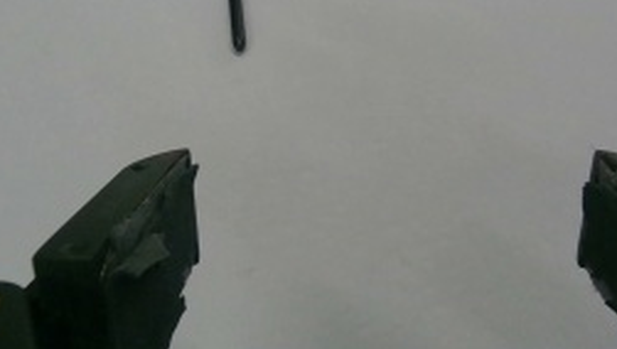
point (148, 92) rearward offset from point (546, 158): 3.1 centimetres
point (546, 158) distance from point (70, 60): 20.2 centimetres
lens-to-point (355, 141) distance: 20.5 centimetres
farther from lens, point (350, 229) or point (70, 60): Point (70, 60)
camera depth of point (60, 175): 21.2 centimetres
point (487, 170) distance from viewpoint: 19.5 centimetres
